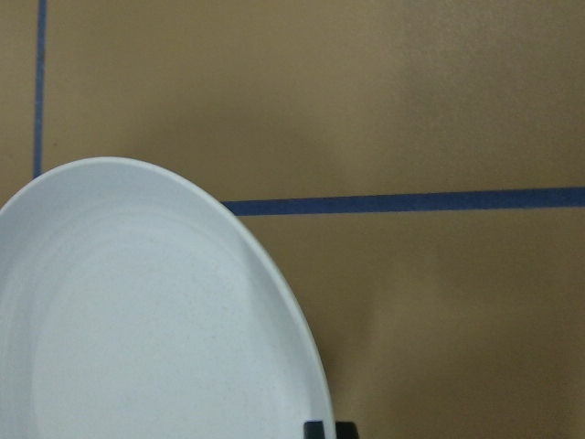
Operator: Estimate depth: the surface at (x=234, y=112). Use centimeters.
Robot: It's roughly 28.4 cm from the lens.
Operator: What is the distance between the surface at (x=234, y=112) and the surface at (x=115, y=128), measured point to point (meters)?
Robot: Around 0.101 m.
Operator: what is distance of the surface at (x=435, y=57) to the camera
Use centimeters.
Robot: It's roughly 23.9 cm from the lens.
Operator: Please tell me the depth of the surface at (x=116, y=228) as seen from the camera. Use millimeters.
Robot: Depth: 199 mm.
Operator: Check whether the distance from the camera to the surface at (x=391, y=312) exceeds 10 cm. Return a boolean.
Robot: True
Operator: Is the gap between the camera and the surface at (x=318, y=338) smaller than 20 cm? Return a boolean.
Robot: False
